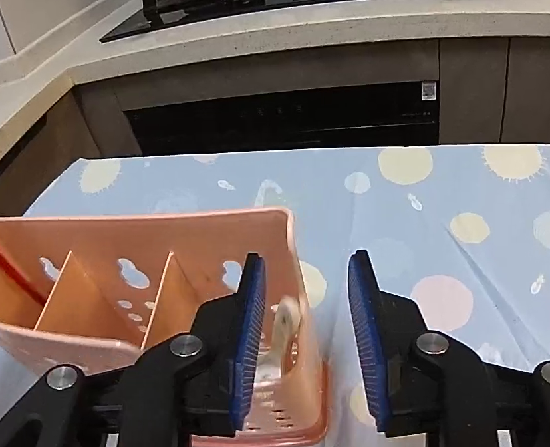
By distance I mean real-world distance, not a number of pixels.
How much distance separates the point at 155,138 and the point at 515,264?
707 mm

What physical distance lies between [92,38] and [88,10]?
6.73 inches

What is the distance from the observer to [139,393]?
0.231 ft

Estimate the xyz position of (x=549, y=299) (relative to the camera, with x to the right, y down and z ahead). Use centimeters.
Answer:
(19.7, 6.3, 25.0)

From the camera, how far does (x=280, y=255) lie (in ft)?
0.598

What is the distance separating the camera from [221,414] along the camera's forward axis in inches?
2.84

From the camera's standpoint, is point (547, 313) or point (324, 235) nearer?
point (547, 313)

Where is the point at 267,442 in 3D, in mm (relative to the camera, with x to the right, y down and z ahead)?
(-7, 134, 227)

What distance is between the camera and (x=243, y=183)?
401mm

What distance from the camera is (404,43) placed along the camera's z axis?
0.572 metres

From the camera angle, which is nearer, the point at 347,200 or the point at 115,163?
the point at 347,200

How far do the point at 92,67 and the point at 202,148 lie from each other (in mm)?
271

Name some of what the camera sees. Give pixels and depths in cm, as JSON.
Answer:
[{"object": "pink plastic slotted holder", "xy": [117, 284], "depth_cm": 22.0}]

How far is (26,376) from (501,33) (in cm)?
73.2

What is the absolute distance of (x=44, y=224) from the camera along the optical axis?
7.65 inches

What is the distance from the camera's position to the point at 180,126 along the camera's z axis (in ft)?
2.511

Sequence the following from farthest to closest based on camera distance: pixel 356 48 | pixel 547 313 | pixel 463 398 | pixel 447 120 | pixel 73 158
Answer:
pixel 73 158 → pixel 447 120 → pixel 356 48 → pixel 547 313 → pixel 463 398

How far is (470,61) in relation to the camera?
0.571 meters
